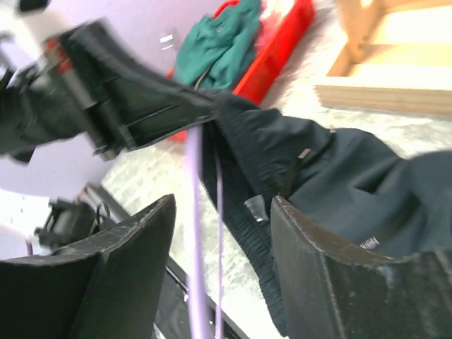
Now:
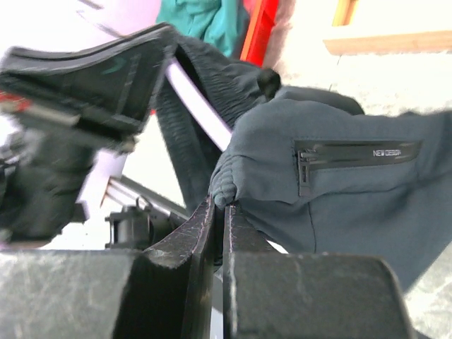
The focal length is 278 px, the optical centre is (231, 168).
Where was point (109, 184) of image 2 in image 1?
[85, 191]
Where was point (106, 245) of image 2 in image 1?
[36, 229]
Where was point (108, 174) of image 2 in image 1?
[86, 179]
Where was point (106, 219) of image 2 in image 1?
[50, 203]
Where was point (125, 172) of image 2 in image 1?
[104, 184]
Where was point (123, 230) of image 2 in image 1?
[63, 221]
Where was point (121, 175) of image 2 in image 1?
[100, 186]
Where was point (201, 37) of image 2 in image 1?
[209, 68]
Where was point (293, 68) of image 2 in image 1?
[285, 112]
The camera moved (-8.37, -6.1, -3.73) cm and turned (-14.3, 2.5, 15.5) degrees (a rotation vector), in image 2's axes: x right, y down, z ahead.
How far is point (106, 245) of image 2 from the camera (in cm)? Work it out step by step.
In image 1: (36, 229)
Lens distortion: small
With the camera's turn undone = (36, 229) rotated by (14.3, -2.5, -15.5) degrees = (41, 211)
Shift in x = 41 - 106 = -65 px
Pixels from centre = 41 - 231 = -190 px
Depth = (focal length * move right - pixels from centre * move ahead) / shift = (278 * (-8.37) - (-190) * (-3.73)) / (-65) = (-2326.86 - 708.7) / (-65) = -3035.56 / (-65) = 46.7 cm
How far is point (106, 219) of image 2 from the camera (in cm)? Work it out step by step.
In image 1: (50, 203)
Lens distortion: small
With the camera's turn undone = (50, 203) rotated by (14.3, -2.5, -15.5) degrees = (43, 183)
Shift in x = 43 - 106 = -63 px
Pixels from centre = 43 - 231 = -188 px
Depth = (focal length * move right - pixels from centre * move ahead) / shift = (278 * (-8.37) - (-188) * (-3.73)) / (-63) = (-2326.86 - 701.24) / (-63) = -3028.1 / (-63) = 48.1 cm
